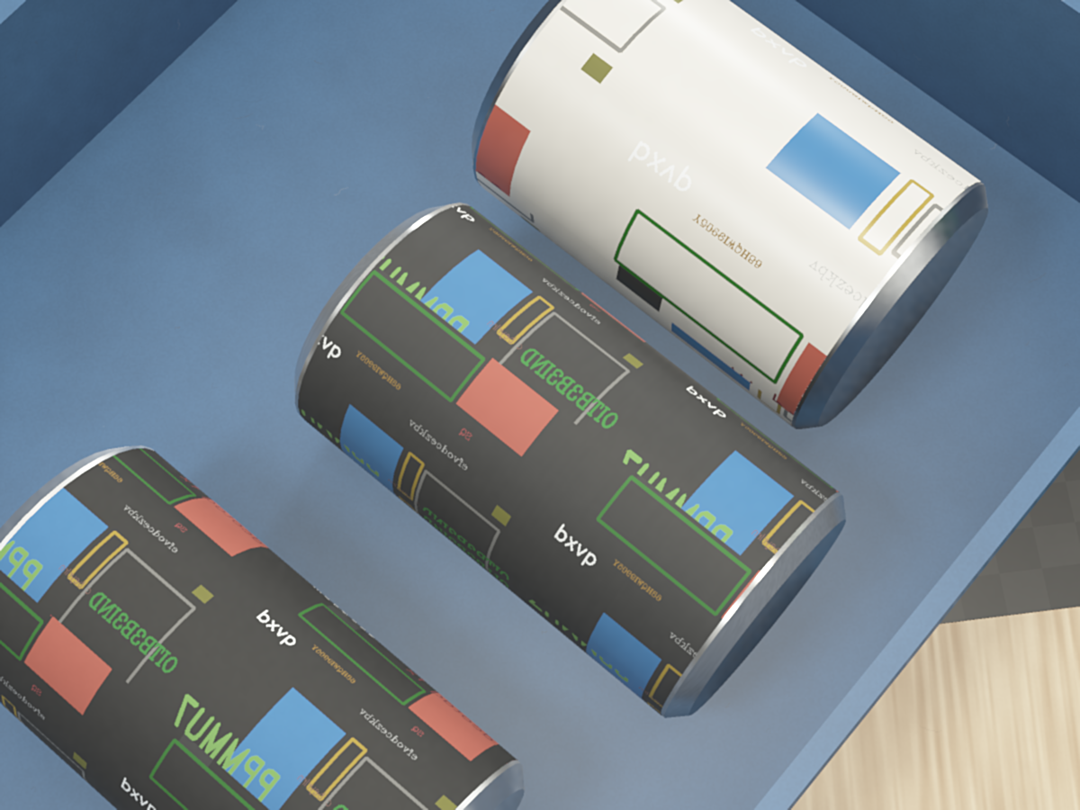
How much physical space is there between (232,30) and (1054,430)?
0.247m

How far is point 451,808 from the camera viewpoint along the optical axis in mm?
422

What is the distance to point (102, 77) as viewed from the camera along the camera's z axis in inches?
20.93

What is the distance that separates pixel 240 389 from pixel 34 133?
0.278 ft

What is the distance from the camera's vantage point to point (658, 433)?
1.478ft

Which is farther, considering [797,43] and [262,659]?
[797,43]

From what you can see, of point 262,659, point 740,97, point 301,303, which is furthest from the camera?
point 301,303

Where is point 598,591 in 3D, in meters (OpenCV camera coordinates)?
(0.013, 0.041, 0.449)

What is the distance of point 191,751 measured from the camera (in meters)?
0.427

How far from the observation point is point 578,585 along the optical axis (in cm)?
45.1

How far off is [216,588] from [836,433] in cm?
17.0

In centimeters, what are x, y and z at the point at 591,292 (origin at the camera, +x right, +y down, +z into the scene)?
(1.4, -3.0, 53.3)

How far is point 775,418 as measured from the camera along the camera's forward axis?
1.710ft

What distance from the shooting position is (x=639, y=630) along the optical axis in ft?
1.466

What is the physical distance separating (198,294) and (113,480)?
94mm

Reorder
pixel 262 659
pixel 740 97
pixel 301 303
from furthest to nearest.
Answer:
pixel 301 303, pixel 740 97, pixel 262 659

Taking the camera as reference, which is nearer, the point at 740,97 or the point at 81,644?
the point at 81,644

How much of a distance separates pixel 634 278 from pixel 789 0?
0.123 meters

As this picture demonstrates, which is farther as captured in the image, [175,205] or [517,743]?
[175,205]

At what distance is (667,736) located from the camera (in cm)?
49.2

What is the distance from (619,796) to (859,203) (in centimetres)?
15.2

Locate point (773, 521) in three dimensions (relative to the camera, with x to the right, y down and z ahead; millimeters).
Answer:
(51, 26, 444)

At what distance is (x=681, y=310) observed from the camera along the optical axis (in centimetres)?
48.3
